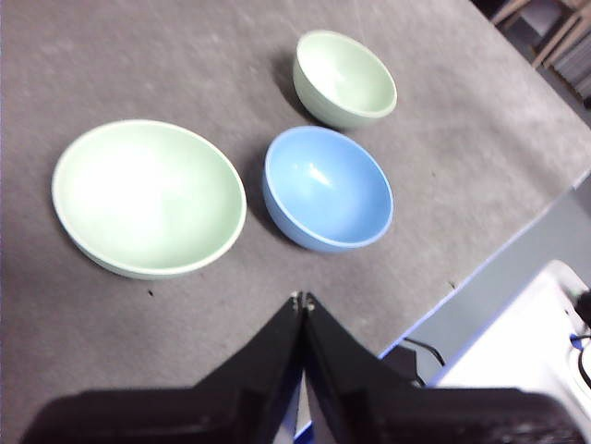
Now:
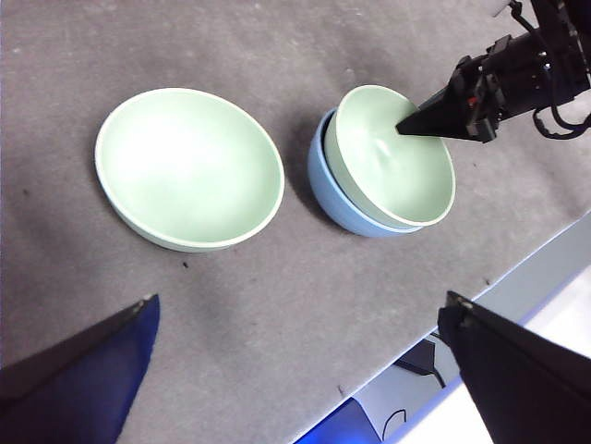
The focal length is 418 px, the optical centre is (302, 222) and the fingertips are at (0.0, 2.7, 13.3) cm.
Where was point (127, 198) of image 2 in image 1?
[88, 231]
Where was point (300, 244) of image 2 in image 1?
[267, 263]
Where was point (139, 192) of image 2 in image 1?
[101, 225]
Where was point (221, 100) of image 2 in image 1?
[179, 129]
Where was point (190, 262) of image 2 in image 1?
[156, 289]
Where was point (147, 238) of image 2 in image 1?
[109, 269]
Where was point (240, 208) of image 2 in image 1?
[204, 232]
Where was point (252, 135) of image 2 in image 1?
[212, 160]
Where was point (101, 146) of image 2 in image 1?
[58, 181]
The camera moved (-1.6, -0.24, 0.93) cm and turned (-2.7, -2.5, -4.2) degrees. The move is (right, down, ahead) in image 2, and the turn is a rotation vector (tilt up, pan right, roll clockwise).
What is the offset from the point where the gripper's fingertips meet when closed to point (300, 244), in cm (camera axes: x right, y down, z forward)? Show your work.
Same point in image 1: (267, 263)
Lens distortion: small
With the camera's turn undone = (267, 263) rotated by (2.7, 2.5, 4.2) degrees = (283, 241)
Disparity in x = 283 - 300 = -17 px
Pixels from centre = 283 - 302 = -19 px
Depth = (focal length · move right - pixels from centre · move ahead) / disparity = (418 · (-1.6) - (-19) · 0.93) / (-17) = (-668.8 - (-17.67)) / (-17) = -651.13 / (-17) = 38.3 cm
Right of the camera = (x - centre x) · depth / focal length = (300 - 302) · 38.3 / 418 = -0.2 cm
Down from the camera = (y - centre y) · depth / focal length = (244 - 222) · 38.3 / 418 = 2.0 cm
Offset = (right, down, depth) - fingertips = (-0.2, 2.0, 38.3) - (0.0, 2.7, 13.3) = (-0.2, -0.7, 25.0) cm
Between the fingers? no
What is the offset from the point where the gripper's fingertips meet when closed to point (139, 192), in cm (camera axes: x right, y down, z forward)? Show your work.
Same point in image 1: (101, 225)
Lens distortion: small
With the camera's turn undone = (101, 225) rotated by (2.7, 2.5, 4.2) degrees = (124, 192)
Disparity in x = 124 - 139 = -15 px
Pixels from centre = 124 - 302 = -178 px
Depth = (focal length · move right - pixels from centre · move ahead) / disparity = (418 · (-1.6) - (-178) · 0.93) / (-15) = (-668.8 - (-165.54)) / (-15) = -503.26 / (-15) = 33.6 cm
Right of the camera ≈ -12.9 cm
Down from the camera ≈ -2.4 cm
Offset = (right, down, depth) - fingertips = (-12.9, -2.4, 33.6) - (0.0, 2.7, 13.3) = (-12.9, -5.1, 20.3) cm
Between the fingers? no
